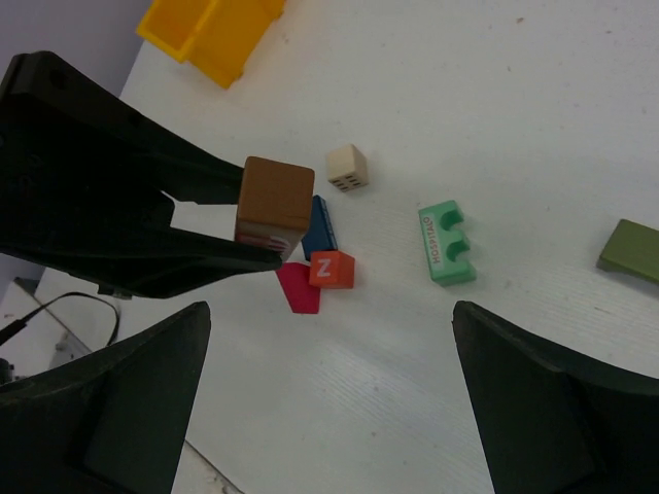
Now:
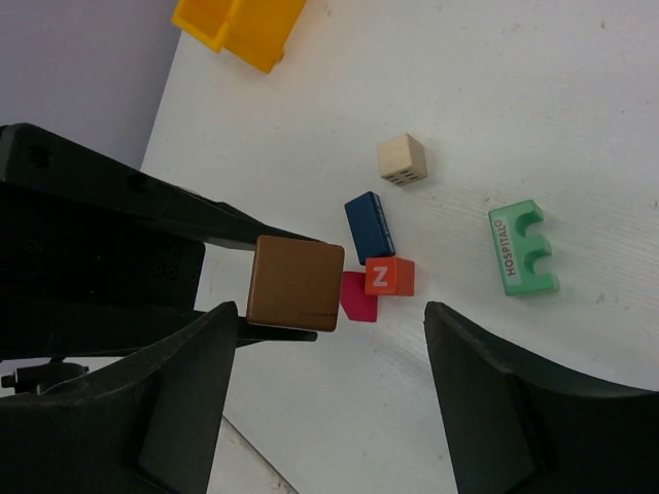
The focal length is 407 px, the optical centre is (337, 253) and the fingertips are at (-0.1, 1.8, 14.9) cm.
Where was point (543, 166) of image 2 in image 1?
[463, 176]
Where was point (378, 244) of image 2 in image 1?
[322, 241]
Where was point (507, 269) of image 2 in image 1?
[433, 257]
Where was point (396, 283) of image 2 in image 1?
[338, 274]
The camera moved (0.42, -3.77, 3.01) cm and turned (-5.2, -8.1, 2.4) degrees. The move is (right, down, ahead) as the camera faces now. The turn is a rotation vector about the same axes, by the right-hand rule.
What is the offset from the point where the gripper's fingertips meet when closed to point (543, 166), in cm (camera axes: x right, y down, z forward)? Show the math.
Match in image 1: (463, 176)
Lens distortion: small
Without the rotation = (463, 176) rotated by (5.2, 8.1, -2.4) degrees = (529, 124)
Parallax in y = 124 - 166 = -42 px
Pixels from centre = 124 - 253 = -129 px
Depth = (focal length * move down - pixels from centre * move ahead) / parallax = (407 * (-3.77) - (-129) * 3.01) / (-42) = (-1534.39 - (-388.29)) / (-42) = -1146.1 / (-42) = 27.3 cm
Right of the camera = (x - centre x) * depth / focal length = (543 - 337) * 27.3 / 407 = 13.8 cm
Down from the camera = (y - centre y) * depth / focal length = (166 - 253) * 27.3 / 407 = -5.8 cm
From the fingertips = (right, down, depth) - fingertips = (13.8, -5.8, 27.3) - (-0.1, 1.8, 14.9) = (13.9, -7.6, 12.4) cm
Would the fingertips close on that exact spot? no
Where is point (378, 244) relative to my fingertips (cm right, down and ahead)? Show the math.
Match in image 1: (322, 241)
Lens distortion: small
Without the rotation = (322, 241) rotated by (5.2, 8.1, -2.4) degrees = (379, 203)
Parallax in y = 203 - 244 = -41 px
Pixels from centre = 203 - 253 = -50 px
Depth = (focal length * move down - pixels from centre * move ahead) / parallax = (407 * (-3.77) - (-50) * 3.01) / (-41) = (-1534.39 - (-150.5)) / (-41) = -1383.89 / (-41) = 33.8 cm
Right of the camera = (x - centre x) * depth / focal length = (378 - 337) * 33.8 / 407 = 3.4 cm
Down from the camera = (y - centre y) * depth / focal length = (244 - 253) * 33.8 / 407 = -0.7 cm
From the fingertips = (right, down, depth) - fingertips = (3.4, -0.7, 33.8) - (-0.1, 1.8, 14.9) = (3.5, -2.5, 18.9) cm
Would the fingertips close on that exact spot? no
